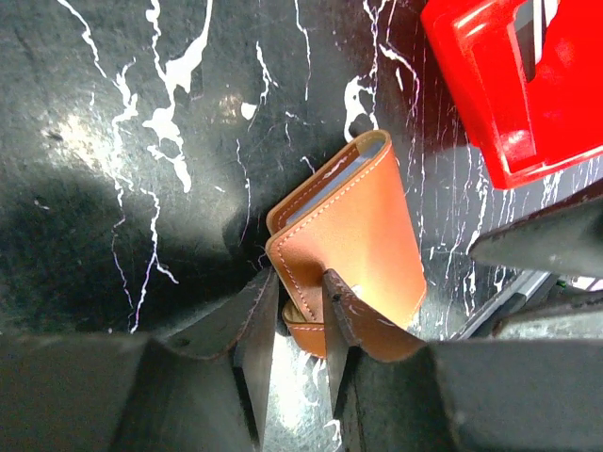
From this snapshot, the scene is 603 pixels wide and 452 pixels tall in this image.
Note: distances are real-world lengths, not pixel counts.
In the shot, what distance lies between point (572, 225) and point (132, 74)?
17.4cm

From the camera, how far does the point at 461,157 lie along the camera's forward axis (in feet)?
0.791

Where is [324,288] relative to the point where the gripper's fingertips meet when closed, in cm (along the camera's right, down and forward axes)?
(1.0, 0.2, -1.7)

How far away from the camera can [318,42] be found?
144 mm

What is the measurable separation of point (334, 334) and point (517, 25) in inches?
8.78

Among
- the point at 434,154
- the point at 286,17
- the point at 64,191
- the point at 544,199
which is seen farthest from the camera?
the point at 544,199

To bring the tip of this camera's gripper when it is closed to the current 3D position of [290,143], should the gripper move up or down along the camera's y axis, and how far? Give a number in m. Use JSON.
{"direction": "up", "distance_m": 0.053}

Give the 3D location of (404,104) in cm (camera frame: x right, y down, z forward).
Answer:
(5.2, -6.5, 18.9)

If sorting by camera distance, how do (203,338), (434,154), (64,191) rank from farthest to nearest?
1. (434,154)
2. (64,191)
3. (203,338)

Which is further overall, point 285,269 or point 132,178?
point 285,269

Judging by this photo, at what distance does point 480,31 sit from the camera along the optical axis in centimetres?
14.9

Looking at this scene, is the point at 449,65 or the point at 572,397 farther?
the point at 449,65

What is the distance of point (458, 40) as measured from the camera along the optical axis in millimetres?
151

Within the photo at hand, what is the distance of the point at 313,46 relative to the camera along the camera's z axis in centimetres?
14.2

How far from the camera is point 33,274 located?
0.097 metres

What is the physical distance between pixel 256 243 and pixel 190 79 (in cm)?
6.3

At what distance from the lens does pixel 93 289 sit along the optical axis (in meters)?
0.109

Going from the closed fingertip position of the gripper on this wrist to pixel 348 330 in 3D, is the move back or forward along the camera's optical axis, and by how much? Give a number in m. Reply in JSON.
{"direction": "back", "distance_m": 0.064}

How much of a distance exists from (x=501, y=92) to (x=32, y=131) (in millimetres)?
187

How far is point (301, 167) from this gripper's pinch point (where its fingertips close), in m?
0.045

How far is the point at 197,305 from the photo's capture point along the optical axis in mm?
133

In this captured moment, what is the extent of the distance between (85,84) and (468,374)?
10.9 cm

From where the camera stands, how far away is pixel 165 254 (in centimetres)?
12.1

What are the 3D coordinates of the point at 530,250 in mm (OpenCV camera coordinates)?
(102, 9, 163)

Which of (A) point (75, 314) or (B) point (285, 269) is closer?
(A) point (75, 314)

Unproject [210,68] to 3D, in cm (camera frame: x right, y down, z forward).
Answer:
(-3.0, -5.2, 11.8)

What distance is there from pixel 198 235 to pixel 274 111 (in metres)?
0.054
